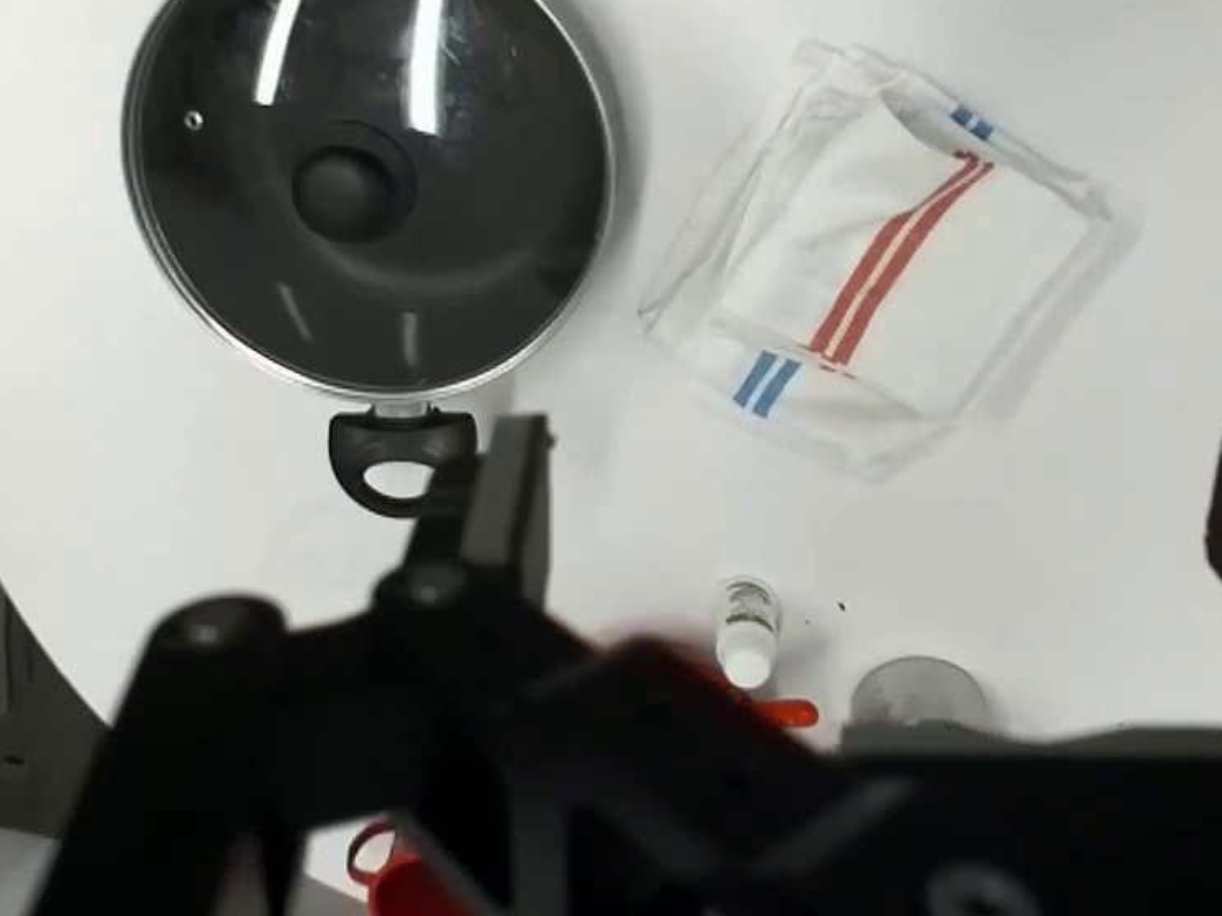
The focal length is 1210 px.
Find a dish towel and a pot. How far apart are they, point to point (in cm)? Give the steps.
Dish towel: at (892, 252), depth: about 65.9 cm
Pot: at (371, 149), depth: about 55.3 cm
Offset across the image: about 26.1 cm
Depth offset = 65.9 - 55.3 = 10.6 cm
Distance = sqrt(offset across the image^2 + depth offset^2) = sqrt(26.1^2 + 10.6^2) = 28.2 cm
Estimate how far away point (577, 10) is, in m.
0.67
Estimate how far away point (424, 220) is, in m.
0.69
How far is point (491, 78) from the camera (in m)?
0.65
